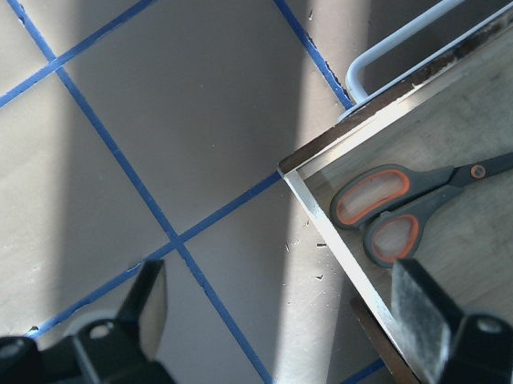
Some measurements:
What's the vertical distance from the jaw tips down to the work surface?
30.1cm.
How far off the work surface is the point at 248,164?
0.0cm.
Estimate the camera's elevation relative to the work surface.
45.9cm.
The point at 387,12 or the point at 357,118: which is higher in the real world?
The point at 357,118.
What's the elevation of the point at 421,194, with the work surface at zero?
12.2cm.
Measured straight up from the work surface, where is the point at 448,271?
12.2cm.
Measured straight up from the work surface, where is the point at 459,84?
11.0cm.
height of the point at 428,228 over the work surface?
11.9cm.
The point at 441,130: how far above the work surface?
11.2cm.
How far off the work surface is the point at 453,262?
12.2cm.
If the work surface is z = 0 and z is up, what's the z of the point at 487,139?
11.5cm.
